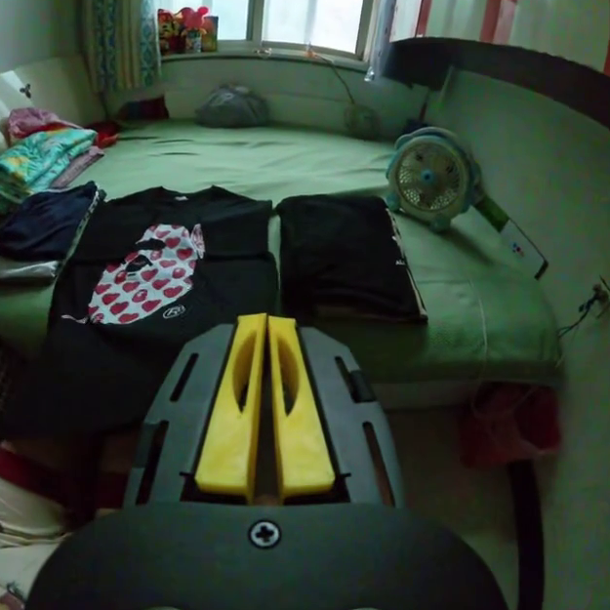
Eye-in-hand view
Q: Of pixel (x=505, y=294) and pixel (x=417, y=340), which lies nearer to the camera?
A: pixel (x=417, y=340)
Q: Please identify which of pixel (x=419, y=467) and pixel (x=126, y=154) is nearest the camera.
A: pixel (x=419, y=467)
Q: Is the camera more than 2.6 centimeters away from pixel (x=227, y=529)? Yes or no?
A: yes
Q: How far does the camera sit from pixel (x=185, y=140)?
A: 119.1 centimeters
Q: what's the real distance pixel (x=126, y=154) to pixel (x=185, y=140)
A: 31.5 centimeters
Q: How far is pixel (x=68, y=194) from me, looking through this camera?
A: 60.3 centimeters
